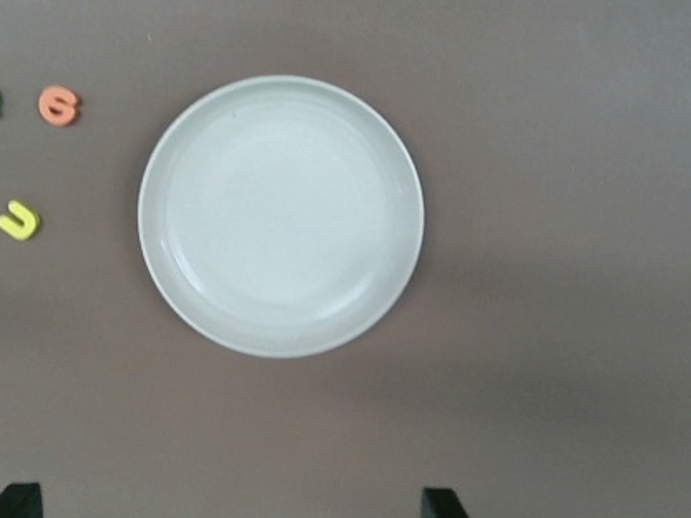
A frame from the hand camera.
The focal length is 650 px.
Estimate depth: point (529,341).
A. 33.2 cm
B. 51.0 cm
B.
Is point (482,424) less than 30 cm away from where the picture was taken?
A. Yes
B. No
B.
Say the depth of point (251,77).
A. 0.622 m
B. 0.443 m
B.
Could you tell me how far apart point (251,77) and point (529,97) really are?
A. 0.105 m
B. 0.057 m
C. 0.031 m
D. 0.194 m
D.
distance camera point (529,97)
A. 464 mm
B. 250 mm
A.
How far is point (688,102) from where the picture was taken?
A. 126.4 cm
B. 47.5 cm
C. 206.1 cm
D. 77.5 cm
B.
